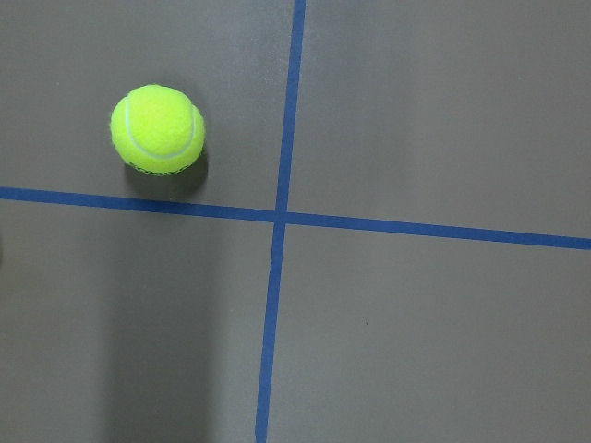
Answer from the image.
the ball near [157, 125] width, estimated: 0.07 metres
